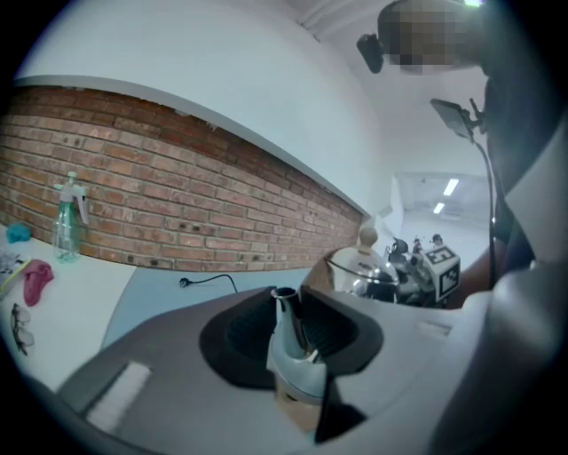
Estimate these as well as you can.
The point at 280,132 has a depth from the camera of 21.4 inches.
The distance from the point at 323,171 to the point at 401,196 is 228.1 inches.
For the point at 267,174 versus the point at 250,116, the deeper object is the point at 267,174.
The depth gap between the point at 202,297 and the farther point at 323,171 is 15.0 inches.
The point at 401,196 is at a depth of 170.7 inches.
